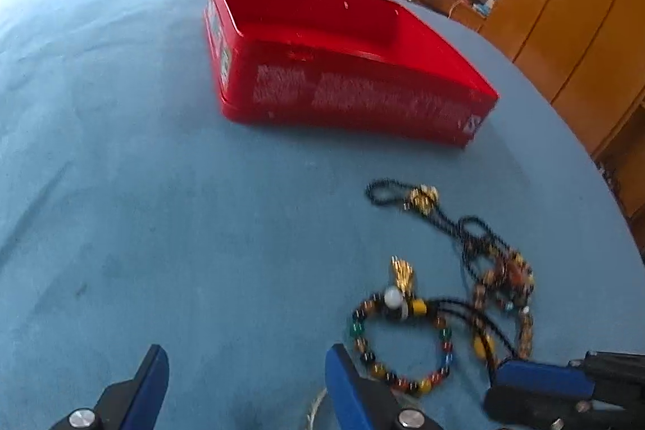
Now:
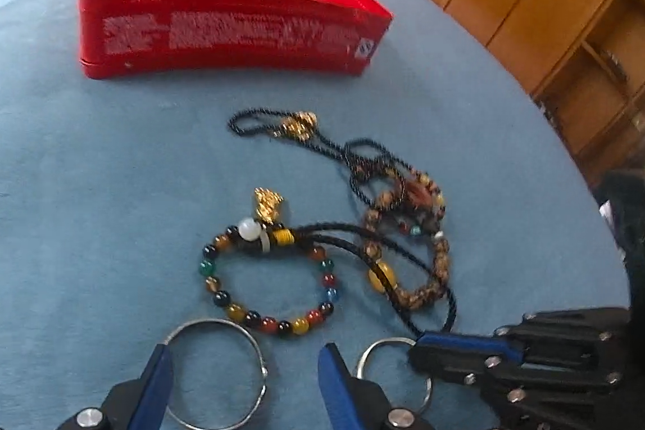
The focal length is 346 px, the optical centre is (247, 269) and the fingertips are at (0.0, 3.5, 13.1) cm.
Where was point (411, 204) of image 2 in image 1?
[510, 283]
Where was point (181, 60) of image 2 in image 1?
[318, 118]
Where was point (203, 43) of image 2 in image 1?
[341, 105]
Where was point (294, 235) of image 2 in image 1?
[427, 306]
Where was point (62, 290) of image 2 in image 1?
[217, 335]
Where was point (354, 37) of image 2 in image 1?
[465, 113]
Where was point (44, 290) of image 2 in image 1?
[199, 334]
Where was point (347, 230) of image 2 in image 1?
[464, 305]
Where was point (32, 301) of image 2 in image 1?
[186, 343]
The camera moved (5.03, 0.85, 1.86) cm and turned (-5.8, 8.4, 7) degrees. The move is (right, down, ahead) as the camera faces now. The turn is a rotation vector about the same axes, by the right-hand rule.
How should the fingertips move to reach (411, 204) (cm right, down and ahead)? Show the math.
Same point in image 1: (510, 283)
Lens distortion: too large to triangulate
Depth by eye ≈ 19.1 cm
Right of the camera ≈ 10.0 cm
Down from the camera ≈ -4.0 cm
Offset = (right, down, depth) - fingertips = (10.0, -4.0, 19.1) - (0.0, 3.5, 13.1) = (10.0, -7.5, 6.0) cm
Between the fingers? no
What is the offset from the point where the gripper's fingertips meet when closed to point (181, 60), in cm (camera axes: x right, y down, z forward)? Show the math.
Same point in image 1: (318, 118)
Lens distortion: too large to triangulate
Depth by eye ≈ 21.1 cm
Right of the camera ≈ -4.6 cm
Down from the camera ≈ -14.9 cm
Offset = (right, down, depth) - fingertips = (-4.6, -14.9, 21.1) - (0.0, 3.5, 13.1) = (-4.6, -18.4, 8.0) cm
Between the fingers? no
